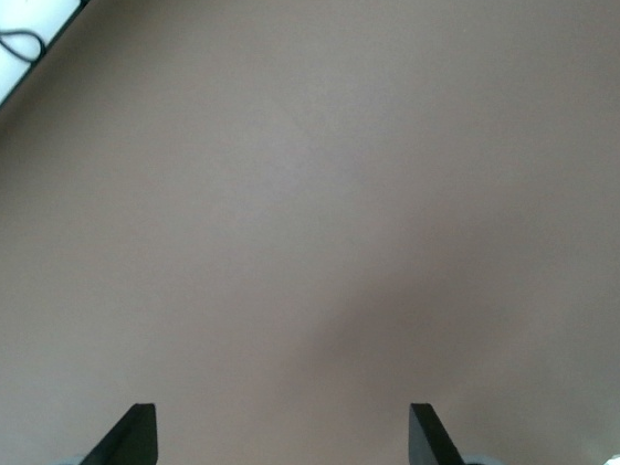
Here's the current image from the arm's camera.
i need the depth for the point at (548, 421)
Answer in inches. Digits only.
21.6
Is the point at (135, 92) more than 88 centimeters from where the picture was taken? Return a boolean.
false
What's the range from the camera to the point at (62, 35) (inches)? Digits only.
22.3
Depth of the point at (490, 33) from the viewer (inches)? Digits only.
20.3
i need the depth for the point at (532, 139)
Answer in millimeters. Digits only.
521
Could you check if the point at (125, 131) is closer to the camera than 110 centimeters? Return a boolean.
true
